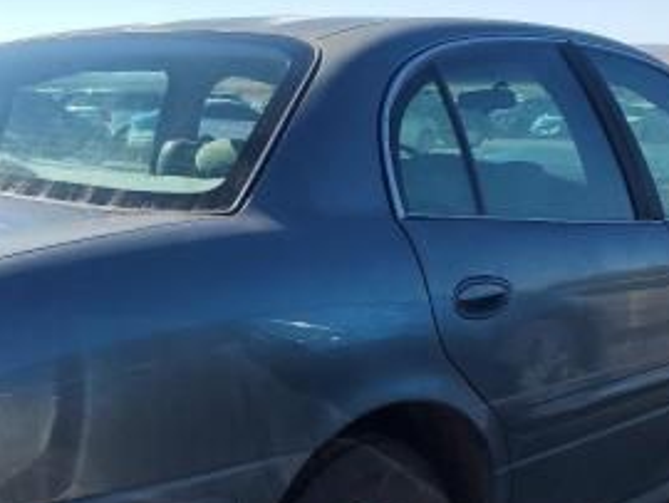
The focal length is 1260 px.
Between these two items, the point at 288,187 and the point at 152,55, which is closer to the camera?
the point at 288,187

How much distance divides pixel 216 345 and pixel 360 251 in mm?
469

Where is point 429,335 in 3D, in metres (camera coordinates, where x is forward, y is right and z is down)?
(2.59, 0.19, 0.17)

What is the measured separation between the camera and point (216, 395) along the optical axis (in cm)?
210

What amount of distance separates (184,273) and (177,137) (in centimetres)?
60

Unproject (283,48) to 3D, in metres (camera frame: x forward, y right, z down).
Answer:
(2.81, -0.12, -0.45)

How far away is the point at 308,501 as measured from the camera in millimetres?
2337

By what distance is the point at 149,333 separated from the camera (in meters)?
2.01

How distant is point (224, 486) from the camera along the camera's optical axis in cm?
212

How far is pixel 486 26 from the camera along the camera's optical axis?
10.8 ft

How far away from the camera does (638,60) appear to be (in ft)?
12.9

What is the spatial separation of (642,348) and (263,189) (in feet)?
4.50

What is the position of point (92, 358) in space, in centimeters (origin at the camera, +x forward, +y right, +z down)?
(192, -37, 16)

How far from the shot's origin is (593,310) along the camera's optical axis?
3.13 metres

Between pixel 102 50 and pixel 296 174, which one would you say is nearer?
pixel 296 174

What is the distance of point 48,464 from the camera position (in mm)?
1853

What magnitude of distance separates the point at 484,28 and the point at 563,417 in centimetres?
99

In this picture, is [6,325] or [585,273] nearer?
[6,325]

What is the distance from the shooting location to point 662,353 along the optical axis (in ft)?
11.3

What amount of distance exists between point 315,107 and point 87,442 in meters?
0.96

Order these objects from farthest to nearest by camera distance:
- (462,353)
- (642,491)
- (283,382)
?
(642,491), (462,353), (283,382)

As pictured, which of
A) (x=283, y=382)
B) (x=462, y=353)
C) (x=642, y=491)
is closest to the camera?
(x=283, y=382)

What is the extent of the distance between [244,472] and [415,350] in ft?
1.74
